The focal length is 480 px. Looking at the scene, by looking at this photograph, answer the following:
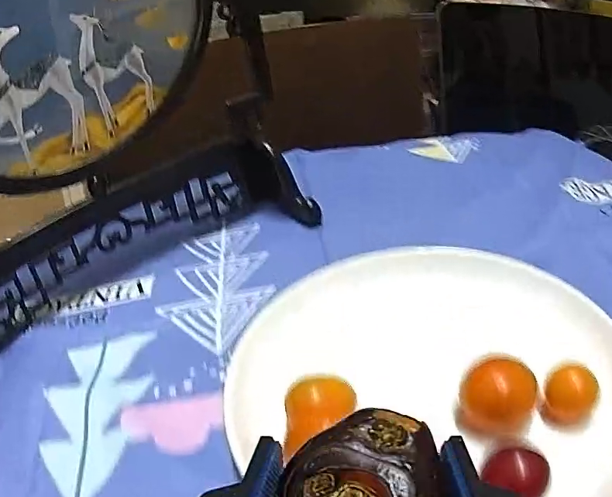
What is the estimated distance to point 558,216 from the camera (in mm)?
438

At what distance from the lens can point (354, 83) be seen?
44.99 inches

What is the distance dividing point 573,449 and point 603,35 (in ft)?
3.976

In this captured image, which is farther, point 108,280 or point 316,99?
point 316,99

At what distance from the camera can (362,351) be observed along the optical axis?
31.7 cm

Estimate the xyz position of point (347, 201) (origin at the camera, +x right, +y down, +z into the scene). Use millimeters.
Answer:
(46, -53, 534)

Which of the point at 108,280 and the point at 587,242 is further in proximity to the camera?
the point at 108,280

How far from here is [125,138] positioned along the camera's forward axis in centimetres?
41.8

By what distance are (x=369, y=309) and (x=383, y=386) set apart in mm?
70

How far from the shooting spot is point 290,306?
33.0 centimetres

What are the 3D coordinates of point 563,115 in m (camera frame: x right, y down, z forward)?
(0.661, -0.380, 1.099)

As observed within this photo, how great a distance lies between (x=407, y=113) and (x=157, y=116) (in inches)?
34.54

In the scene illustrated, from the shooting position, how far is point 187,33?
415 millimetres

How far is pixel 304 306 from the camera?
13.19 inches

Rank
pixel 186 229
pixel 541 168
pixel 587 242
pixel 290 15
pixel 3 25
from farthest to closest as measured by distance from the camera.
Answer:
pixel 290 15
pixel 541 168
pixel 186 229
pixel 587 242
pixel 3 25

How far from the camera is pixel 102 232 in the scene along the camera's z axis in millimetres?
438

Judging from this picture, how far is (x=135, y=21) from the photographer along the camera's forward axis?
1.250 ft

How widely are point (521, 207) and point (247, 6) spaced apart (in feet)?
1.155

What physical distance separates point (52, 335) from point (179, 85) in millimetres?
261

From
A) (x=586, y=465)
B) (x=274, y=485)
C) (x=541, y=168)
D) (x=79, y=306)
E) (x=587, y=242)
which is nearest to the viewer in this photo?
(x=274, y=485)

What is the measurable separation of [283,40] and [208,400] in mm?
991

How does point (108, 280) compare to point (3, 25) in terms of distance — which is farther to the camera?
point (108, 280)

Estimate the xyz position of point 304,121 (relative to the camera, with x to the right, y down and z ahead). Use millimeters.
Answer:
(-10, -321, 1177)
